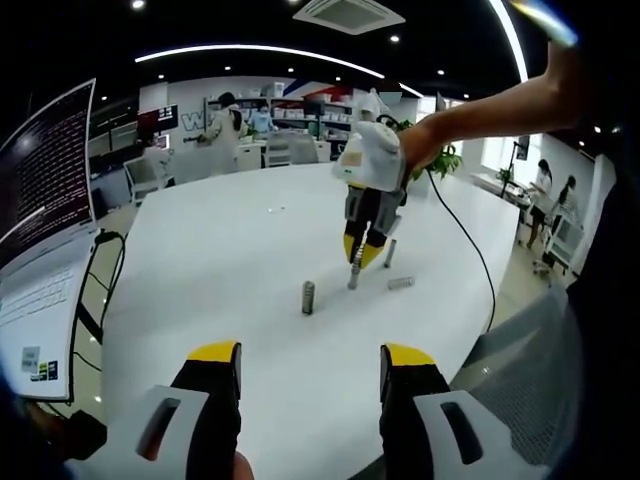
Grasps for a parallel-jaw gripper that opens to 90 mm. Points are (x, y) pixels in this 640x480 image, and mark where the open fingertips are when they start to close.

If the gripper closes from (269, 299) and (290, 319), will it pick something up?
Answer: No

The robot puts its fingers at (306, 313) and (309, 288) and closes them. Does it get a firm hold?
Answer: Yes

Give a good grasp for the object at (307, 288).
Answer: [[287, 303], [327, 296]]

